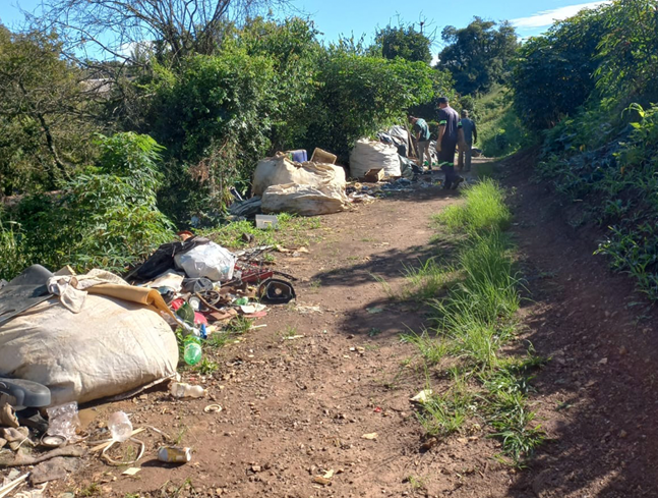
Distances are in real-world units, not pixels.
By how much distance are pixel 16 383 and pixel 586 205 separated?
208 inches

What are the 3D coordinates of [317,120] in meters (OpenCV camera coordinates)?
(-0.24, -2.70, 12.00)

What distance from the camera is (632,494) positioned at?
2346 millimetres

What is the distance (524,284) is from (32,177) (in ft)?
37.7

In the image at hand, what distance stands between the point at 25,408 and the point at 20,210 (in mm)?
4104

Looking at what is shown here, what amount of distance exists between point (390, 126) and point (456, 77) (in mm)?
22785

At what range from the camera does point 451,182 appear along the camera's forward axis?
1049 centimetres

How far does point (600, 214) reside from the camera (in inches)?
210

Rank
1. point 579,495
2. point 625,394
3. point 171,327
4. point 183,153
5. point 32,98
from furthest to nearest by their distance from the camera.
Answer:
point 32,98
point 183,153
point 171,327
point 625,394
point 579,495

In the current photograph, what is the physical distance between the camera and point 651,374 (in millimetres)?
2982

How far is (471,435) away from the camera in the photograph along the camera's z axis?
9.45 ft

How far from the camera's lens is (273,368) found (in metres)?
3.92

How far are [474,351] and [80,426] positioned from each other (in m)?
2.36

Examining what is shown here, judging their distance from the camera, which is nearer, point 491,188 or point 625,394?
point 625,394

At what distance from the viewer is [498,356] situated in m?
3.59

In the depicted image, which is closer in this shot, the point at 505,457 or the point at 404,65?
the point at 505,457

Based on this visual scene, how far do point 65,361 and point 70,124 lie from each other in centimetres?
1013

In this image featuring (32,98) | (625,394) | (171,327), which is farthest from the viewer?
(32,98)

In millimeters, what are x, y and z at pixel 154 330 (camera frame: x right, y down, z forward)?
(-1130, 526, 3674)

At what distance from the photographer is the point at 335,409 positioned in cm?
331

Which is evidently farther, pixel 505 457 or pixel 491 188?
pixel 491 188

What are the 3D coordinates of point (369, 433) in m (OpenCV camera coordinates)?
(0.22, 0.98, 3.04)

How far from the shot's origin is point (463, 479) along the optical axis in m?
2.59
